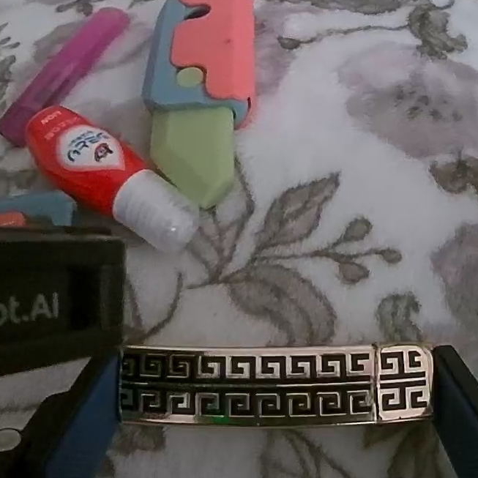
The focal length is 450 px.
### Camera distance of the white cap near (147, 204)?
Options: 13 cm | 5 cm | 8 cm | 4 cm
13 cm

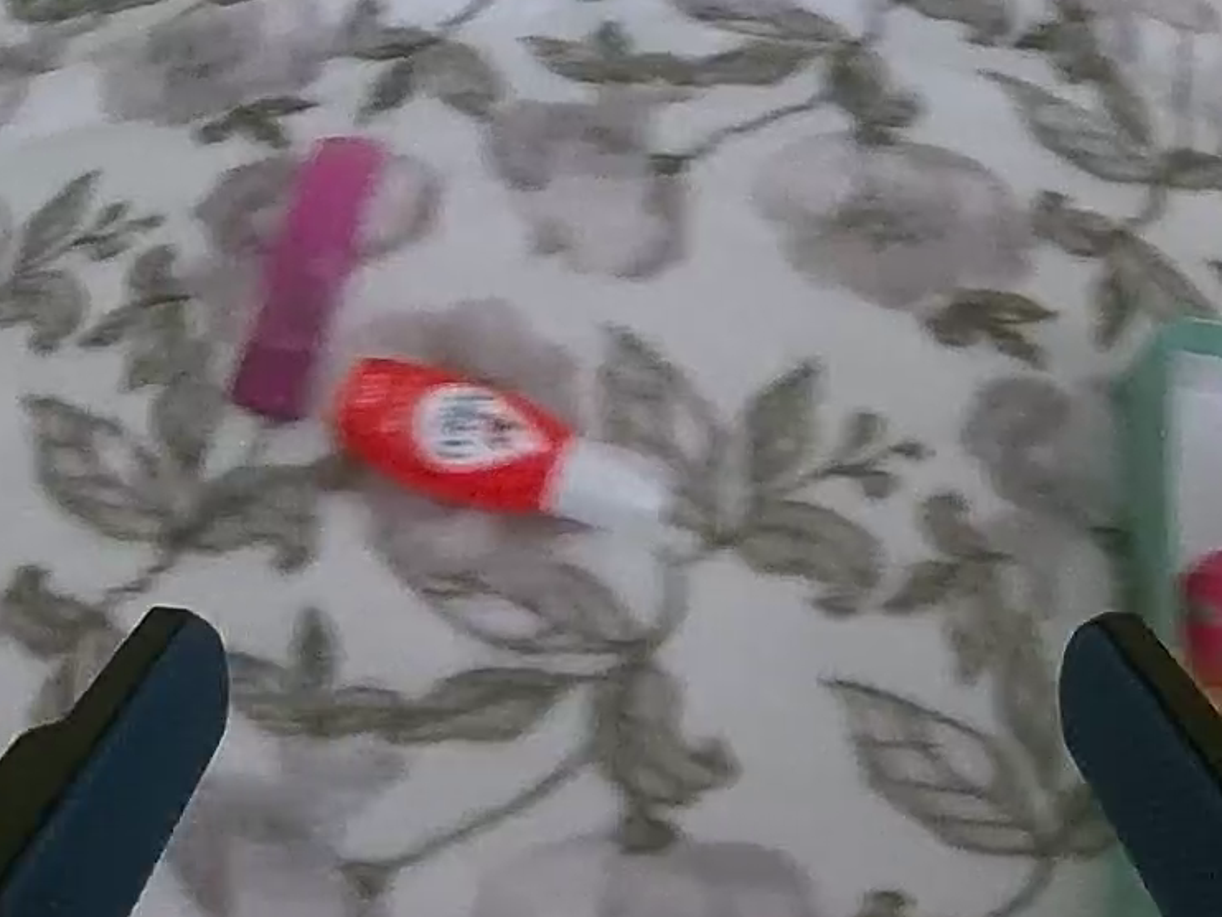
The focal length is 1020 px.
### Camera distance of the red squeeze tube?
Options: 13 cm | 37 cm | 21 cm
21 cm

